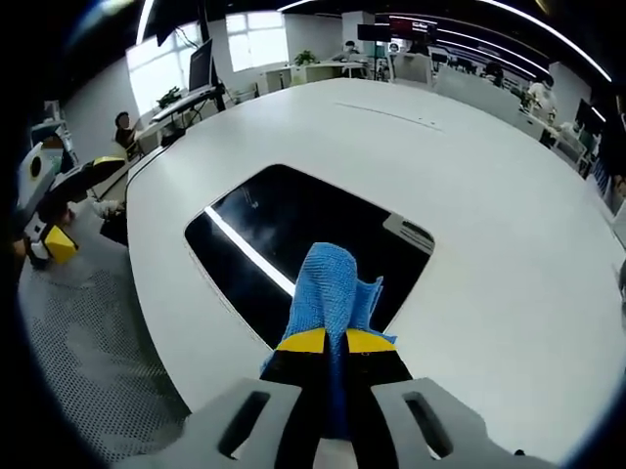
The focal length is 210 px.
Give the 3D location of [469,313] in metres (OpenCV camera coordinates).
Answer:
(0.111, 0.058, 0.123)

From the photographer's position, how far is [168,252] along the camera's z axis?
185mm

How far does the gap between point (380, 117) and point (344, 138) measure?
0.16 metres

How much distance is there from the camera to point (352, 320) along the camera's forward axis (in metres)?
0.11

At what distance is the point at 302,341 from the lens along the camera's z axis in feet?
0.28

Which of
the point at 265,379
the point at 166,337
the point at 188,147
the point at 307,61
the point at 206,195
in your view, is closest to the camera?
the point at 265,379

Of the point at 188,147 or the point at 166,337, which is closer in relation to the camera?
the point at 166,337

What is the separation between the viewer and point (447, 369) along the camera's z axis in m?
0.10

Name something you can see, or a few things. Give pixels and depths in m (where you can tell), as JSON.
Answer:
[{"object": "cloth", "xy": [331, 290], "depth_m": 0.115}, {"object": "mirror", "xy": [293, 244]}]

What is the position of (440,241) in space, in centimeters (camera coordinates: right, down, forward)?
(10.6, 0.3, 16.7)

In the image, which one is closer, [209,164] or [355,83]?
[209,164]

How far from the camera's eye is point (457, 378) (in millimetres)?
94

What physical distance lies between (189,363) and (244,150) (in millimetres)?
325

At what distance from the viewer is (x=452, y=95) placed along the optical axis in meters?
0.65

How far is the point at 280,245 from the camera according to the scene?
171mm

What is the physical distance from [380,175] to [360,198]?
2.37 inches

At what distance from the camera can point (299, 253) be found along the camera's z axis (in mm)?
165

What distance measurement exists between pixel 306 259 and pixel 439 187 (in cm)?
19.0
